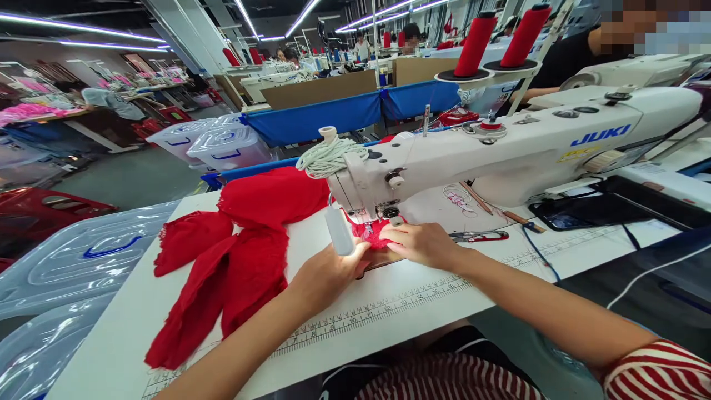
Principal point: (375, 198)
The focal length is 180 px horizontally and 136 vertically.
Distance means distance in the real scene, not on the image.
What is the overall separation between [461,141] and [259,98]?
6.586ft

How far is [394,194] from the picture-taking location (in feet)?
0.70

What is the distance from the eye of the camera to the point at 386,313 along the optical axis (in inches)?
9.76

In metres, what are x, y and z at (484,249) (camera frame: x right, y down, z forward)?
(0.190, 0.118, 0.307)

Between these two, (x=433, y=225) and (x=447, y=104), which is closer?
(x=433, y=225)

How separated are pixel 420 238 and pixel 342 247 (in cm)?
10.6

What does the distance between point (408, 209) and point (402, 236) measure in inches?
5.81

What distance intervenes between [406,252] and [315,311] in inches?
5.89

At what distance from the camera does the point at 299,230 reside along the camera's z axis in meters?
0.38

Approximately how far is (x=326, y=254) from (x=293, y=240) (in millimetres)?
162

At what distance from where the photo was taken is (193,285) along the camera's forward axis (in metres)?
0.26

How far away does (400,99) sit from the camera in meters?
1.56

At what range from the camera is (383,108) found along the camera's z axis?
1620 mm

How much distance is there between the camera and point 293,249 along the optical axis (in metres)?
0.35

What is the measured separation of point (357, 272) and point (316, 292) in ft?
0.25

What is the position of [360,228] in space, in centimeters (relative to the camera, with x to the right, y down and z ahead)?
(-2.8, 7.8, 34.8)

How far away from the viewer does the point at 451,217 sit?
367 millimetres

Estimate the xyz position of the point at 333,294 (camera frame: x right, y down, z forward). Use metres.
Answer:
(-0.052, 0.156, 0.217)

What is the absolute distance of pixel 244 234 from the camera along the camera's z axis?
33.6 cm

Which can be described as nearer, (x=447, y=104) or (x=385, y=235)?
(x=385, y=235)
